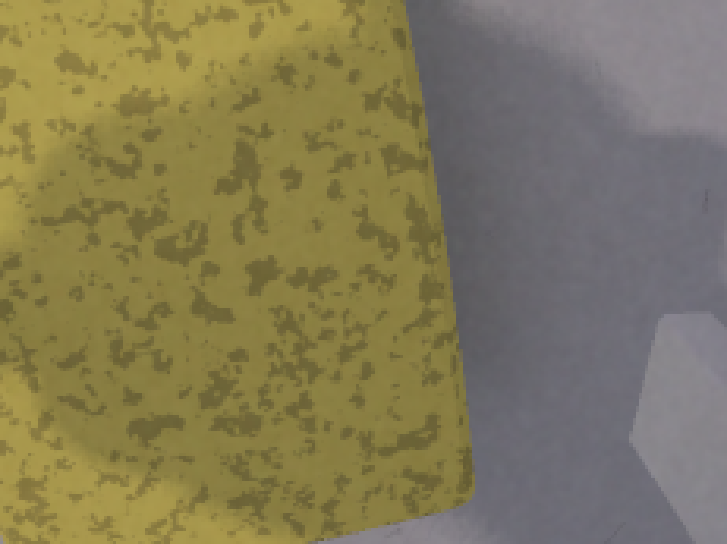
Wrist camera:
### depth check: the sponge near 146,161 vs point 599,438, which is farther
For the sponge near 146,161 versus point 599,438, the deeper object is point 599,438.

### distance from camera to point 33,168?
The estimated depth of point 33,168 from the camera is 11.6 cm.

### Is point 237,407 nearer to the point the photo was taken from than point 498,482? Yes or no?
yes

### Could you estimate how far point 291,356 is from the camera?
The distance between the camera and point 291,356 comes out to 13.4 cm.

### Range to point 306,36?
In camera coordinates, point 306,36 has a depth of 11.5 cm.

